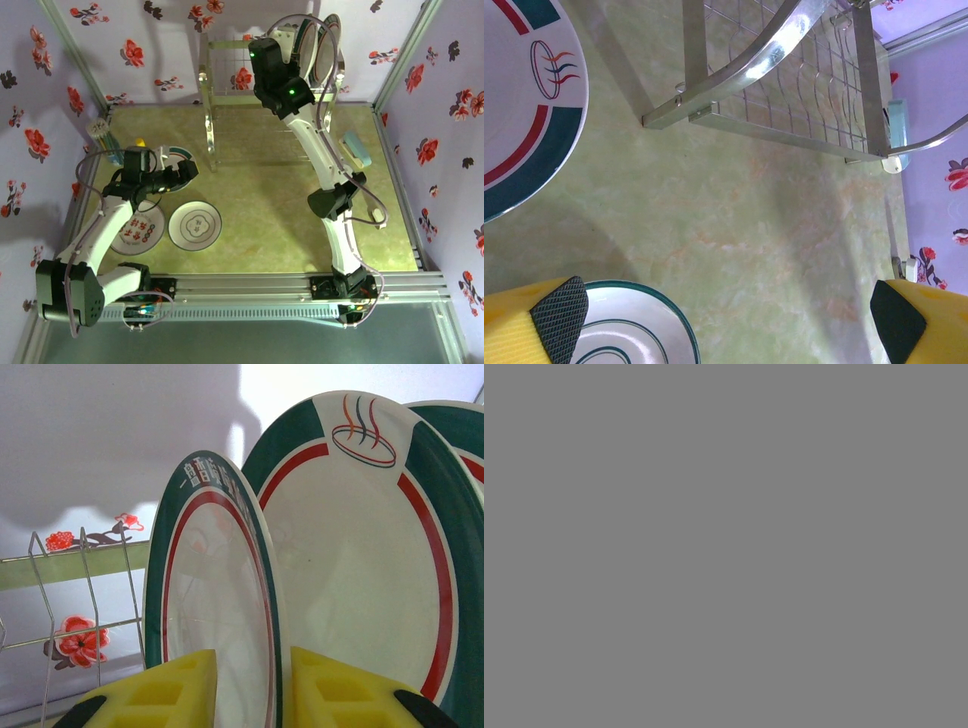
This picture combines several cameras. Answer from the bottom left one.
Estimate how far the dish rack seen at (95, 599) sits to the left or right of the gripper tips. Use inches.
7.8 in left
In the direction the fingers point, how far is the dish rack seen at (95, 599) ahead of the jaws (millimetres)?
251 mm
